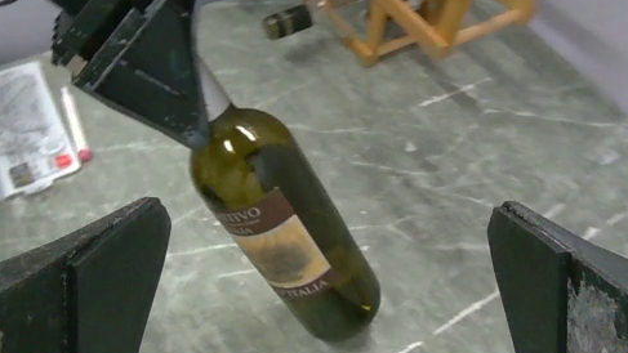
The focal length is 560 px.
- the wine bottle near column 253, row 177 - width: 6.8 centimetres
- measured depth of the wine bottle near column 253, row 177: 34.2 centimetres
